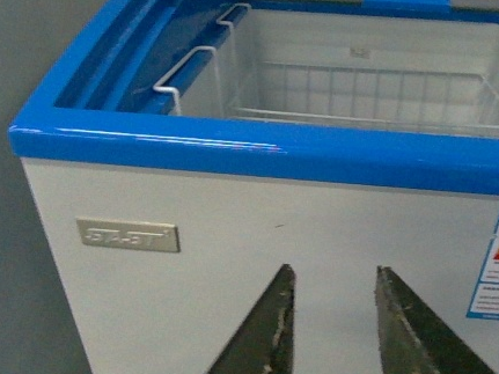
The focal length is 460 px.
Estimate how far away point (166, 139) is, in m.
0.266
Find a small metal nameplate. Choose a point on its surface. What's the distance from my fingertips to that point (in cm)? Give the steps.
Where the fingertips would meet: at (334, 282), depth: about 10.2 cm
Small metal nameplate: at (151, 236), depth: about 30.4 cm
Forward = object depth - fingertip depth = 30.4 - 10.2 = 20.2 cm
Right of the fingertips: about -10.3 cm
Down from the fingertips: about 1.3 cm
Distance = sqrt(forward^2 + right^2 + down^2) = sqrt(20.2^2 + (-10.3)^2 + 1.3^2) = 22.7 cm
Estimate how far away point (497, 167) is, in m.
0.257
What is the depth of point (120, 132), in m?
0.268
